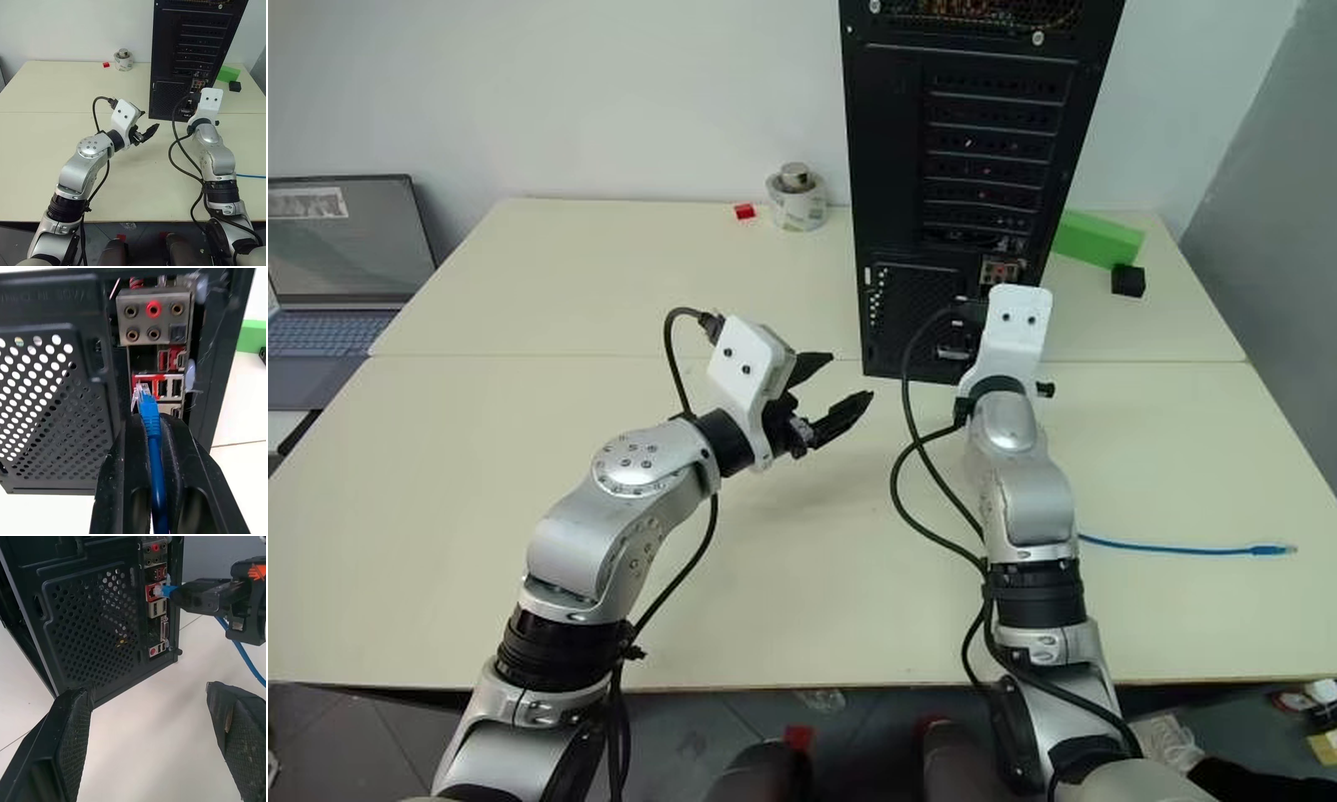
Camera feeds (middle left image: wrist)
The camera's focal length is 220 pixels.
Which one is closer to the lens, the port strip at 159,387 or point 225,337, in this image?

Point 225,337

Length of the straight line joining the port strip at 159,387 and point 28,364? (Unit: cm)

8 centimeters

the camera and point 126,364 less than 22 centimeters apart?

Yes

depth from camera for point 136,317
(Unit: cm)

11 centimeters

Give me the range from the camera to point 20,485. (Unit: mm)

205 millimeters

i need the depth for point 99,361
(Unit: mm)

129 millimeters

